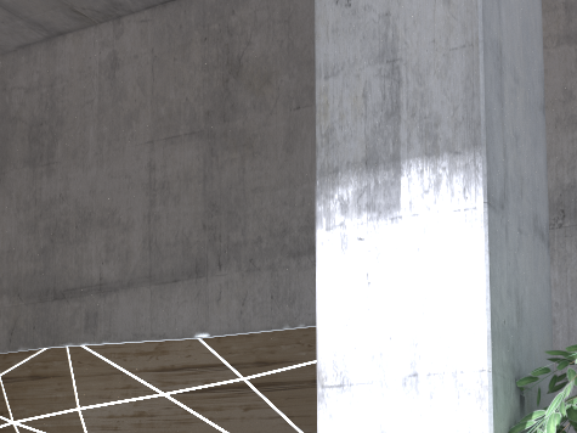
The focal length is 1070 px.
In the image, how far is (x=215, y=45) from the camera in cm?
716

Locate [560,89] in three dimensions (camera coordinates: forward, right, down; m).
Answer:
(5.94, 1.45, -0.66)

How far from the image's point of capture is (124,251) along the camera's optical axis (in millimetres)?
7121

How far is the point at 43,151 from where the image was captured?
7690 mm

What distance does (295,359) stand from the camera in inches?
247

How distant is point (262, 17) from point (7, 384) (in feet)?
9.41

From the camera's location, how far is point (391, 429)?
7.43ft

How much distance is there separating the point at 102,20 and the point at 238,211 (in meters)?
1.84

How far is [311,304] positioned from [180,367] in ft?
3.08

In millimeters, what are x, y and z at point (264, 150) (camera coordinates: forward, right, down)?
(6776, -152, -397)

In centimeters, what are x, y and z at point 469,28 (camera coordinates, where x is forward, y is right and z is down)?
(242, 39, -39)

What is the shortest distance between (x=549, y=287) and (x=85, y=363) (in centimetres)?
458

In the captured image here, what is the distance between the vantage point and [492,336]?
2.23m

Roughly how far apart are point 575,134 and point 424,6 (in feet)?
11.7

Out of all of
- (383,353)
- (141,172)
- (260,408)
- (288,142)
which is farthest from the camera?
(141,172)

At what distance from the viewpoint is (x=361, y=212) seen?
2436 millimetres

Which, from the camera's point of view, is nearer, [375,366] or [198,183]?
[375,366]

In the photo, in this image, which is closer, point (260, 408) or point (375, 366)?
point (375, 366)

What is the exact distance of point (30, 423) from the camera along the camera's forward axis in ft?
22.1

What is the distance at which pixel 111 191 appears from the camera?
7.30m

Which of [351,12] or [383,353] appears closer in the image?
[383,353]

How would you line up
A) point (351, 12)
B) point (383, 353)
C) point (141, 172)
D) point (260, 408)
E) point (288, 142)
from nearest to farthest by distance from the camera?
point (383, 353), point (351, 12), point (260, 408), point (288, 142), point (141, 172)

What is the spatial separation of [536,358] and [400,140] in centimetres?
60
